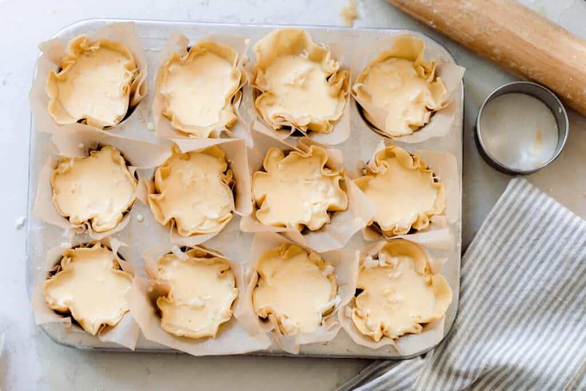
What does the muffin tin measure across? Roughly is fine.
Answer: Approximately 26 centimetres
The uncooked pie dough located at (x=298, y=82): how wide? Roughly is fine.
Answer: Approximately 7 centimetres
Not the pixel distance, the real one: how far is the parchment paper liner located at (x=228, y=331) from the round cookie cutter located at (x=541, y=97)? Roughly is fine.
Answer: Approximately 33 centimetres
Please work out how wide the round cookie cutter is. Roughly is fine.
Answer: Approximately 8 centimetres
